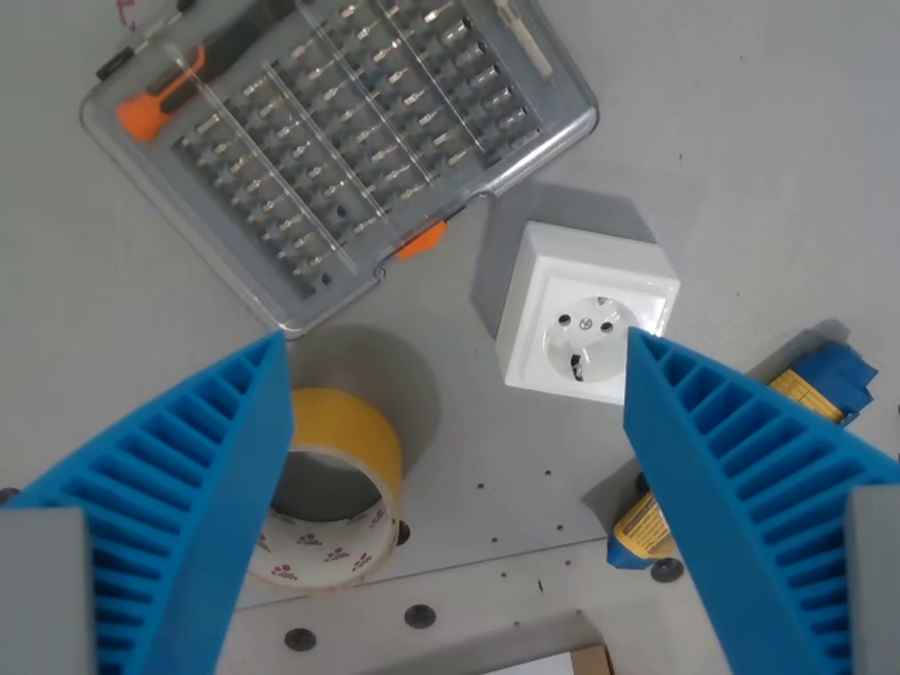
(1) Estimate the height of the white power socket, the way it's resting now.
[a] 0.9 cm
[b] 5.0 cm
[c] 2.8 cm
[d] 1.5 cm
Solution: b
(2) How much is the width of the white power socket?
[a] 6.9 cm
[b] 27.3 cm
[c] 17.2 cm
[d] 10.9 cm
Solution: a
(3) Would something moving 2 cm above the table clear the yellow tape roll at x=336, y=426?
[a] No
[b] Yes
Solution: a
